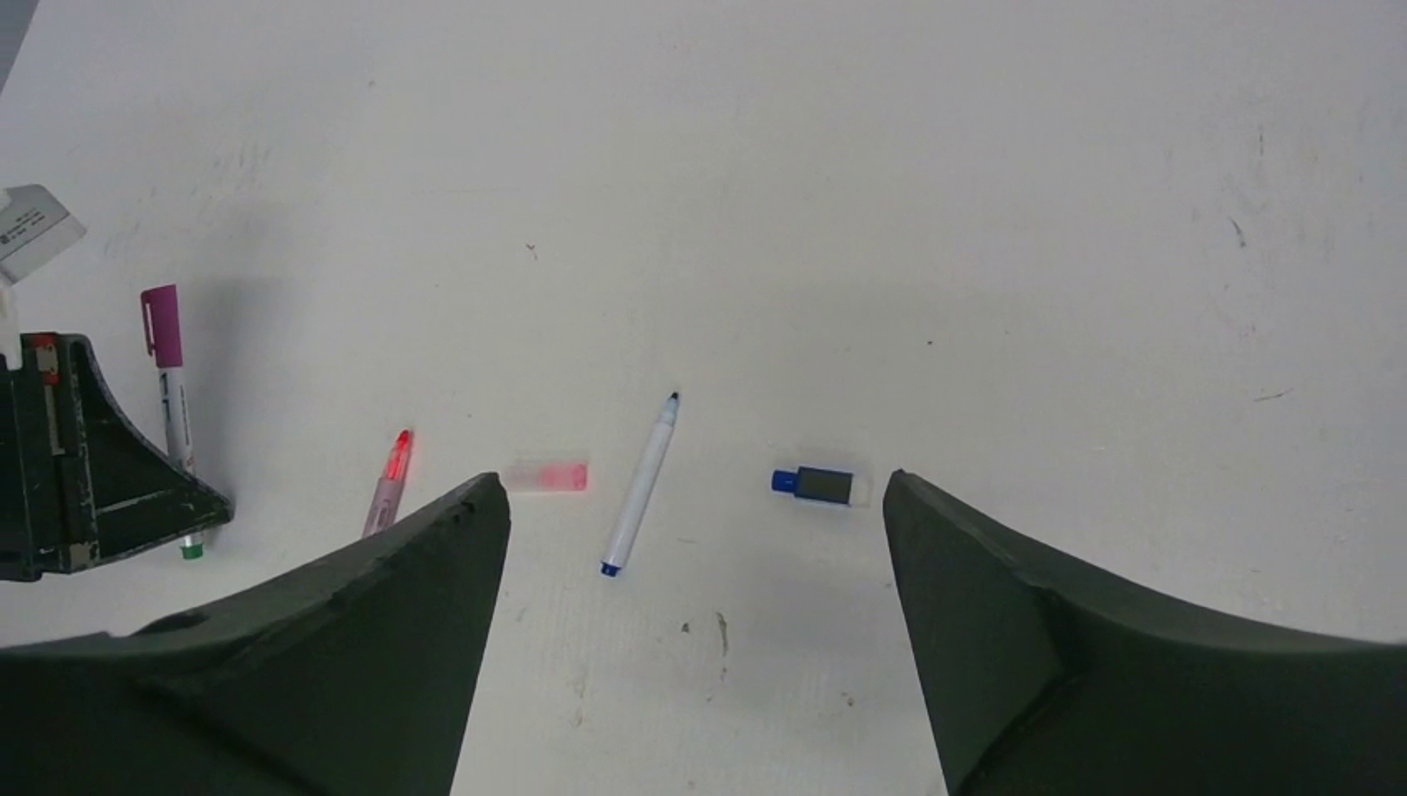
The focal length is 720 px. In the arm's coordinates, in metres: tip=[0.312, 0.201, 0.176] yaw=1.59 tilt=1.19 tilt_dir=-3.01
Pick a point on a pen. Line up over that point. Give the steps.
Pen: pixel (647, 471)
Where the gripper would land: (807, 554)
Gap right in the picture ~ -0.069 m
Gap up in the picture ~ 0.037 m
Picture right, in the arm's axes = (cos(yaw), sin(yaw)) = (cos(1.59), sin(1.59)) = (-0.019, 1.000)
Picture up, in the arm's axes = (-sin(yaw), cos(yaw)) = (-1.000, -0.019)
Move = gap right * picture right + gap up * picture up = -0.069 * (-0.019, 1.000) + 0.037 * (-1.000, -0.019) = (-0.036, -0.070) m
New position = tip + move = (0.312, 0.201) + (-0.036, -0.070) = (0.276, 0.131) m
Distance to move = sqrt((-0.036)**2 + (-0.070)**2) = 0.079 m
Lined up already (within 0.02 m)? 0.079 >= 0.02, so no
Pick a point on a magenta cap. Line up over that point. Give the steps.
Magenta cap: pixel (158, 299)
Where the gripper would land: (807, 554)
Gap right in the picture ~ -0.314 m
Gap up in the picture ~ 0.128 m
Picture right, in the arm's axes = (cos(yaw), sin(yaw)) = (cos(1.59), sin(1.59)) = (-0.019, 1.000)
Picture up, in the arm's axes = (-sin(yaw), cos(yaw)) = (-1.000, -0.019)
Move = gap right * picture right + gap up * picture up = -0.314 * (-0.019, 1.000) + 0.128 * (-1.000, -0.019) = (-0.122, -0.316) m
New position = tip + move = (0.312, 0.201) + (-0.122, -0.316) = (0.190, -0.115) m
Distance to move = sqrt((-0.122)**2 + (-0.316)**2) = 0.339 m
Lined up already (within 0.02 m)? 0.339 >= 0.02, so no
